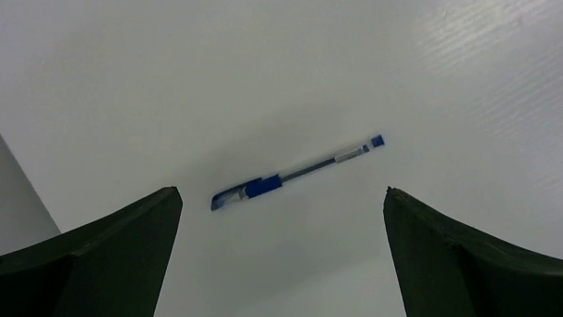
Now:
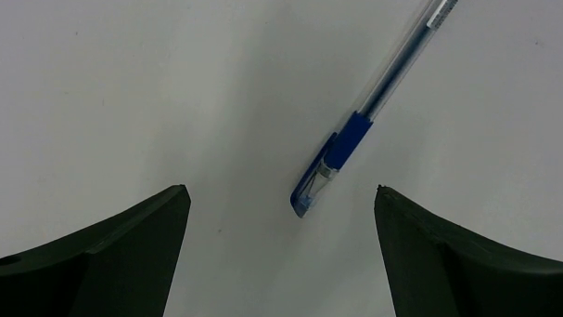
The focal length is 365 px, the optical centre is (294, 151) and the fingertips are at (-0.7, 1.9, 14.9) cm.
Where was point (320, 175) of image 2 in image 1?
[238, 194]
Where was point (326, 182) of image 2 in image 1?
[239, 200]
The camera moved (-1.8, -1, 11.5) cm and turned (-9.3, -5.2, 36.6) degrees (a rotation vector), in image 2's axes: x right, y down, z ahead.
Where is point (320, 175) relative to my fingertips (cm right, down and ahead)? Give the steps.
In image 1: (238, 194)
Lens distortion: small
Without the rotation = (238, 194) rotated by (9.3, 5.2, -36.6) degrees = (288, 153)
Shift in x = 288 - 320 = -32 px
Pixels from centre = 288 - 294 = -6 px
Depth = (focal length × move right - pixels from centre × move ahead) / shift = (365 × (-1.8) - (-6) × 11.5) / (-32) = (-657 - (-69)) / (-32) = -588 / (-32) = 18.4 cm
Right of the camera = (x - centre x) × depth / focal length = (320 - 294) × 18.4 / 365 = 1.3 cm
Down from the camera = (y - centre y) × depth / focal length = (175 - 151) × 18.4 / 365 = 1.2 cm
Offset = (right, down, depth) - fingertips = (1.3, 1.2, 18.4) - (-0.7, 1.9, 14.9) = (2.0, -0.7, 3.5) cm
If I closed now, would that point be between the fingertips? no
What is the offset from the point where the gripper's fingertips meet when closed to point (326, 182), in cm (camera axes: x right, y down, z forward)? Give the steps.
In image 1: (239, 200)
Lens distortion: small
Without the rotation = (239, 200) rotated by (9.3, 5.2, -36.6) degrees = (292, 157)
Shift in x = 292 - 326 = -34 px
Pixels from centre = 292 - 294 = -2 px
Depth = (focal length × move right - pixels from centre × move ahead) / shift = (365 × (-1.8) - (-2) × 11.5) / (-34) = (-657 - (-23)) / (-34) = -634 / (-34) = 18.6 cm
Right of the camera = (x - centre x) × depth / focal length = (326 - 294) × 18.6 / 365 = 1.6 cm
Down from the camera = (y - centre y) × depth / focal length = (182 - 151) × 18.6 / 365 = 1.6 cm
Offset = (right, down, depth) - fingertips = (1.6, 1.6, 18.6) - (-0.7, 1.9, 14.9) = (2.3, -0.3, 3.7) cm
If I closed now, would that point be between the fingertips? no
